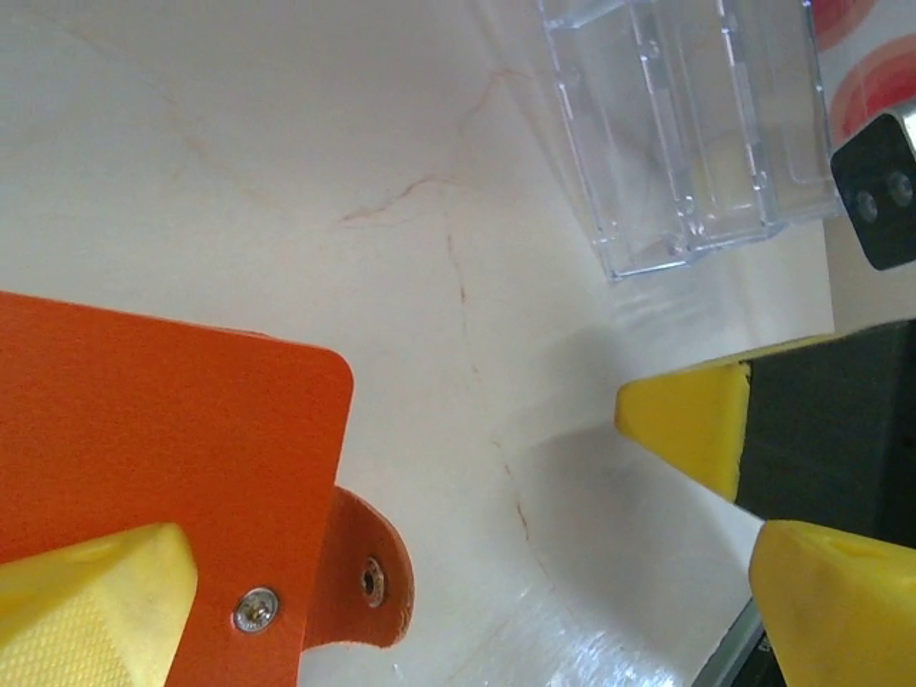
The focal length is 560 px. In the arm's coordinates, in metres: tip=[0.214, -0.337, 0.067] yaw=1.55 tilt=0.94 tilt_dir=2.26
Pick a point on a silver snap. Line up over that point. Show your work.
Silver snap: at (259, 607)
Where the gripper would land: (327, 517)
Error right in the picture ≈ -0.020 m
Error up in the picture ≈ -0.011 m
Picture right, in the arm's axes = (cos(yaw), sin(yaw)) = (cos(1.55), sin(1.55)) = (0.021, 1.000)
Picture up, in the arm's axes = (-sin(yaw), cos(yaw)) = (-1.000, 0.021)
Move = error right × picture right + error up × picture up = -0.020 × (0.021, 1.000) + (-0.011) × (-1.000, 0.021) = (0.011, -0.020) m
New position = tip + move = (0.214, -0.337) + (0.011, -0.020) = (0.225, -0.357) m
Distance to move = √(0.011² + (-0.020)²) = 0.023 m
Lined up before moving (within 0.02 m)? 0.023 ≥ 0.02, so no
